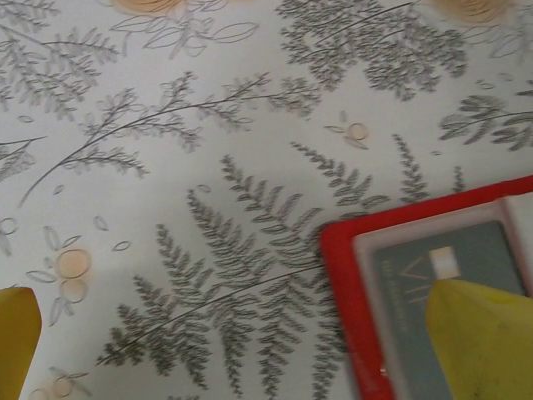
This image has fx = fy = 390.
Robot, how far forward along the gripper's axis is the red cover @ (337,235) from your fingertips? Answer in a sentence.
=> The forward distance from the fingertips along the gripper's pointing direction to the red cover is 5.1 cm.
Does the red cover lie on the left-hand or right-hand side of the gripper? Answer in a sentence.
=> Aligning the TCP with the red cover requires a shift to the right.
